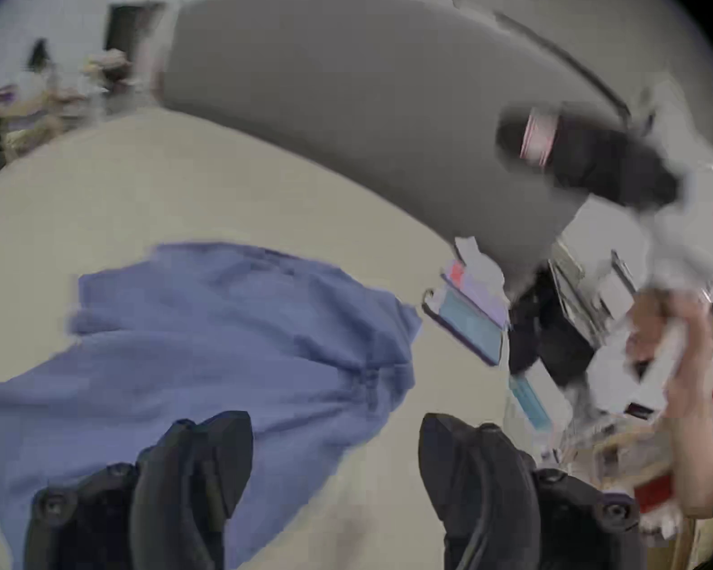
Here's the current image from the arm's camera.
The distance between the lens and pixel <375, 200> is 0.61m.
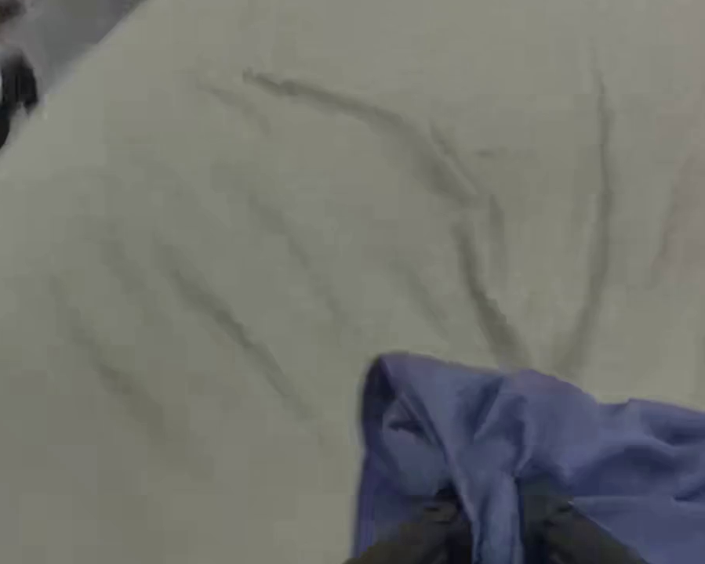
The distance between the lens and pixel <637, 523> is 0.13m.
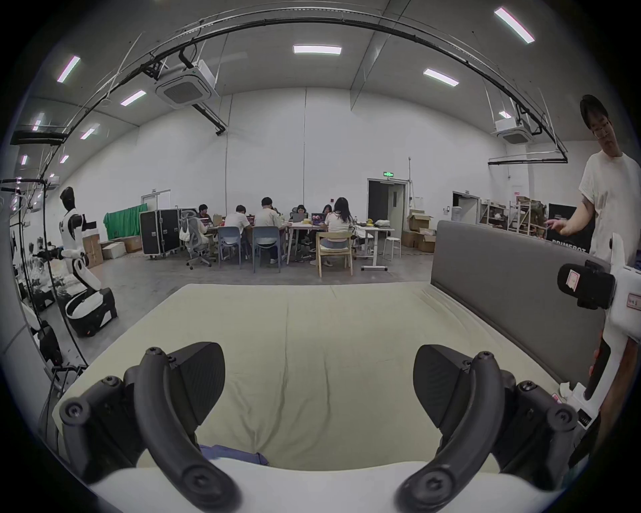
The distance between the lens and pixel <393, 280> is 2.81m.
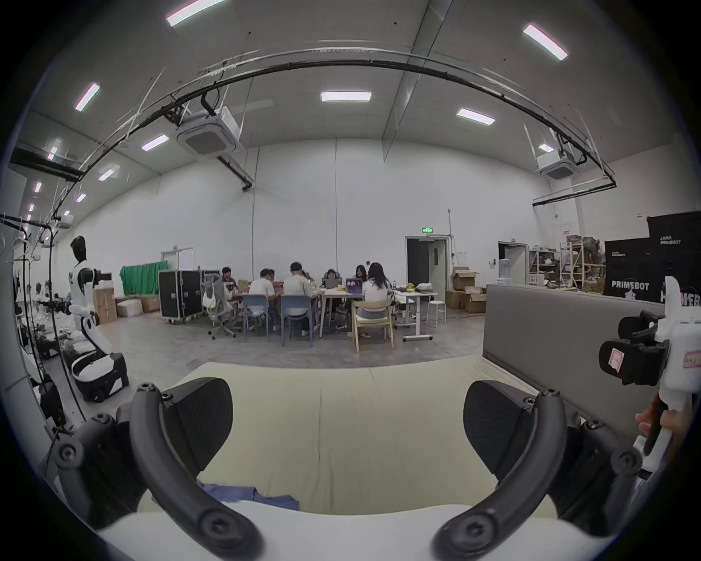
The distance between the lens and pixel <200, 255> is 5.62m.
